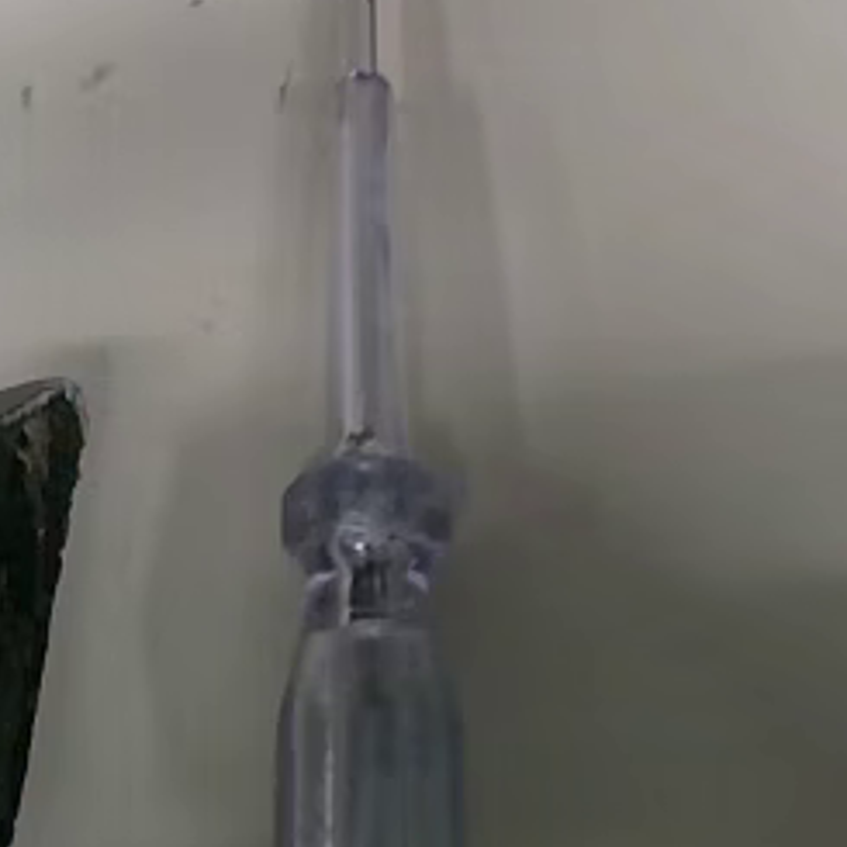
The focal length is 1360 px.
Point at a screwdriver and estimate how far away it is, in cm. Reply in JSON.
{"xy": [350, 592], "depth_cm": 9.2}
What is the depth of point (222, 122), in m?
0.120
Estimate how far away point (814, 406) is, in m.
0.105
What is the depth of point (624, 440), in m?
0.104
